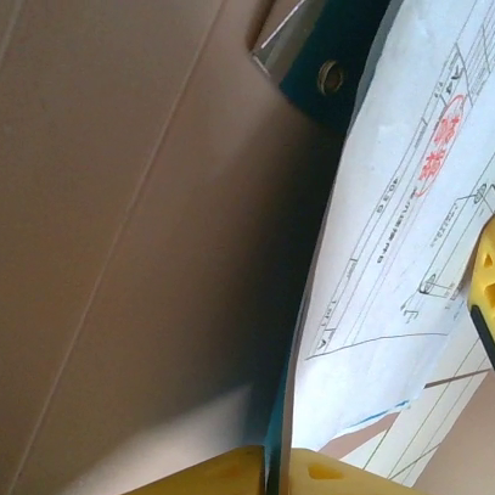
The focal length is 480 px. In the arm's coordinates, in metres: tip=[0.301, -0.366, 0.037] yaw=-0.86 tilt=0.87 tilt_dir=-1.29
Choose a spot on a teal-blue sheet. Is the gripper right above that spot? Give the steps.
Teal-blue sheet: at (277, 439)
Going straight down, the gripper lands at: (197, 401)
Gap right in the picture ~ 0.001 m
Gap up in the picture ~ 0.010 m (measured parallel to the ground, though from here the point appears below the landing spot)
Picture right, in the arm's axes = (cos(yaw), sin(yaw)) = (cos(-0.86), sin(-0.86)) = (0.652, -0.758)
Picture up, in the arm's axes = (-sin(yaw), cos(yaw)) = (0.758, 0.652)
Move = gap right * picture right + gap up * picture up = 0.001 * (0.652, -0.758) + 0.010 * (0.758, 0.652) = (0.008, 0.006) m
Goal = tip + move = (0.301, -0.366) + (0.008, 0.006) = (0.309, -0.360) m
Length of the move = sqrt(0.008**2 + 0.006**2) = 0.010 m
Lined up (within 0.02 m)? 0.010 < 0.02, so yes
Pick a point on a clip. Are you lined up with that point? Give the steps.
Clip: at (287, 37)
Going straight down, the gripper lands at: (197, 401)
Gap right in the picture ~ 0.026 m
Gap up in the picture ~ 0.067 m
Picture right, in the arm's axes = (cos(yaw), sin(yaw)) = (cos(-0.86), sin(-0.86)) = (0.652, -0.758)
Picture up, in the arm's axes = (-sin(yaw), cos(yaw)) = (0.758, 0.652)
Move = gap right * picture right + gap up * picture up = 0.026 * (0.652, -0.758) + 0.067 * (0.758, 0.652) = (0.068, 0.024) m
Goal = tip + move = (0.301, -0.366) + (0.068, 0.024) = (0.369, -0.342) m
Length of the move = sqrt(0.068**2 + 0.024**2) = 0.072 m
Lined up (within 0.02 m)? 0.072 >= 0.02, so no
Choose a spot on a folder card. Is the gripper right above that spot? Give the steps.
Folder card: at (391, 231)
Going straight down, the gripper lands at: (197, 401)
Gap right in the picture ~ 0.061 m
Gap up in the picture ~ 0.015 m
Picture right, in the arm's axes = (cos(yaw), sin(yaw)) = (cos(-0.86), sin(-0.86)) = (0.652, -0.758)
Picture up, in the arm's axes = (-sin(yaw), cos(yaw)) = (0.758, 0.652)
Move = gap right * picture right + gap up * picture up = 0.061 * (0.652, -0.758) + 0.015 * (0.758, 0.652) = (0.051, -0.036) m
Goal = tip + move = (0.301, -0.366) + (0.051, -0.036) = (0.352, -0.402) m
Length of the move = sqrt(0.051**2 + (-0.036)**2) = 0.062 m
Lined up (within 0.02 m)? 0.062 >= 0.02, so no
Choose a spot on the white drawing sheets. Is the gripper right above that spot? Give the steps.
White drawing sheets: at (451, 170)
Going straight down, the gripper lands at: (197, 401)
Gap right in the picture ~ 0.091 m
Gap up in the picture ~ 0.020 m
Picture right, in the arm's axes = (cos(yaw), sin(yaw)) = (cos(-0.86), sin(-0.86)) = (0.652, -0.758)
Picture up, in the arm's axes = (-sin(yaw), cos(yaw)) = (0.758, 0.652)
Move = gap right * picture right + gap up * picture up = 0.091 * (0.652, -0.758) + 0.020 * (0.758, 0.652) = (0.074, -0.056) m
Goal = tip + move = (0.301, -0.366) + (0.074, -0.056) = (0.375, -0.422) m
Length of the move = sqrt(0.074**2 + (-0.056)**2) = 0.093 m
Lined up (within 0.02 m)? 0.093 >= 0.02, so no
